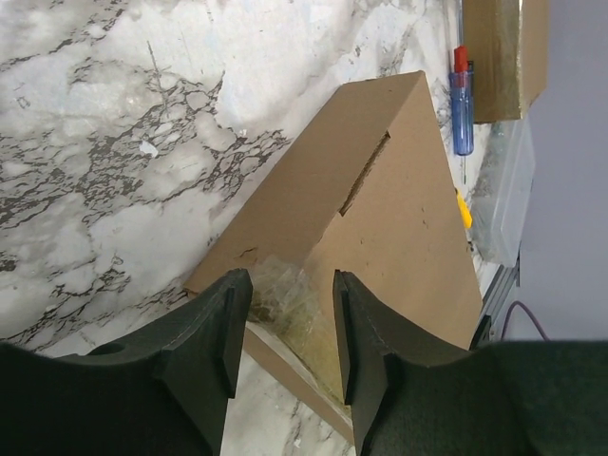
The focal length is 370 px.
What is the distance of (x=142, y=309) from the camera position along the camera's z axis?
0.548ft

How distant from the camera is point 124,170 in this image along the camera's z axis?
0.509 feet

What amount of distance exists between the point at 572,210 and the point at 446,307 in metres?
0.544

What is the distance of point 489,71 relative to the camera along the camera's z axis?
0.431 m

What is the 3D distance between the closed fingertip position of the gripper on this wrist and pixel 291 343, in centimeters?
2.6

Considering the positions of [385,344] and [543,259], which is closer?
[385,344]

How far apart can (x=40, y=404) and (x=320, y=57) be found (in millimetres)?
247

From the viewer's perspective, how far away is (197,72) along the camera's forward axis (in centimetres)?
17.7

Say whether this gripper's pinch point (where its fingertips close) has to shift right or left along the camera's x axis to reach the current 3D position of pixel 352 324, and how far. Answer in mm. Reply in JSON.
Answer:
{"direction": "right", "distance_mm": 20}

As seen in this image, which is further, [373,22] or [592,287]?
[592,287]

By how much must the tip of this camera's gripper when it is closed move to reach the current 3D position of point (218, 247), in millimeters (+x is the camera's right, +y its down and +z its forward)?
(-39, -11, 41)

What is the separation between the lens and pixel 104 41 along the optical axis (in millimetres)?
144

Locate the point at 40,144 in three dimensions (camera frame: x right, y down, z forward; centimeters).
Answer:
(-9.5, -3.1, 13.2)

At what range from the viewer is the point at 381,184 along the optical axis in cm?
19.6

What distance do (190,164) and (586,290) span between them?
83.3cm

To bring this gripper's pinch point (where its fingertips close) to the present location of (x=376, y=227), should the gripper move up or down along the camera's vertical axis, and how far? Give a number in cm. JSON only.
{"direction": "up", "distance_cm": 2.2}

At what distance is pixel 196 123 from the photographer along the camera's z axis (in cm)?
17.9

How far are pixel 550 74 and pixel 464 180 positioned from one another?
0.964 feet

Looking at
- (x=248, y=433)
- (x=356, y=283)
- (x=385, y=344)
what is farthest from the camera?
(x=248, y=433)

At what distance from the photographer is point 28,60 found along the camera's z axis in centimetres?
12.7

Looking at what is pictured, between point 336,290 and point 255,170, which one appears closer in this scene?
point 336,290

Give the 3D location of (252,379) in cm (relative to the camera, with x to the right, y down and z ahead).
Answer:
(-3.3, 8.9, 22.5)

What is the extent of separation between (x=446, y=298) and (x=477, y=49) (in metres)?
0.308

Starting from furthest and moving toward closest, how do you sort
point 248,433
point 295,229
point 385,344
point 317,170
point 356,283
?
point 248,433 → point 317,170 → point 295,229 → point 356,283 → point 385,344

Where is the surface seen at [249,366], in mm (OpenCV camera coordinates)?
(-34, 80, 221)

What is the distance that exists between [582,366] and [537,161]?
0.765 m

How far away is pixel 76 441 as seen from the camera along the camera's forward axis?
0.156ft
